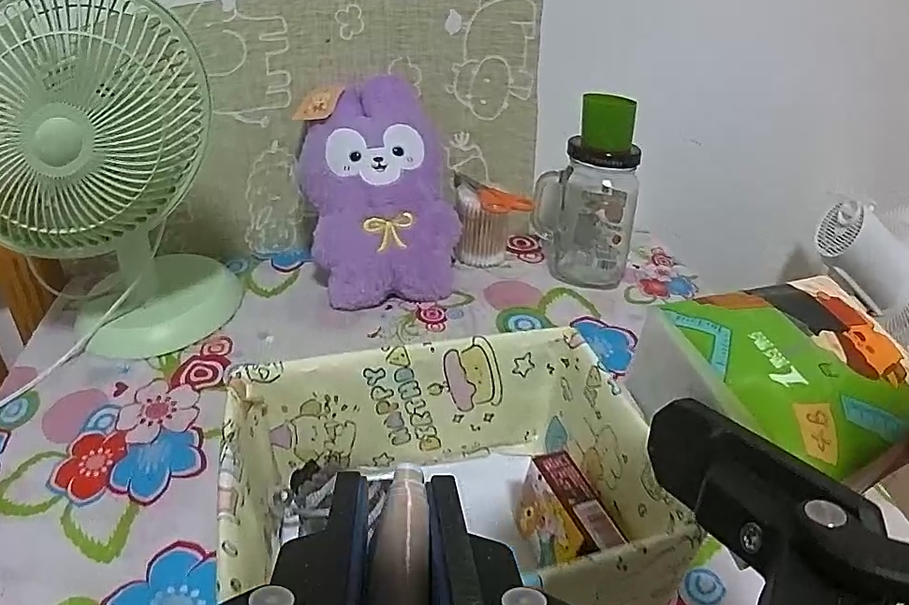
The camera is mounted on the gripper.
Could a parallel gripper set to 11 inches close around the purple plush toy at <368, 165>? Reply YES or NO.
YES
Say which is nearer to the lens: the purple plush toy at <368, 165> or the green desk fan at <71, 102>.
the green desk fan
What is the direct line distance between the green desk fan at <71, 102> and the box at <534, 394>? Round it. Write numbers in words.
fourteen inches
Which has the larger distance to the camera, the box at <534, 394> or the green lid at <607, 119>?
the green lid
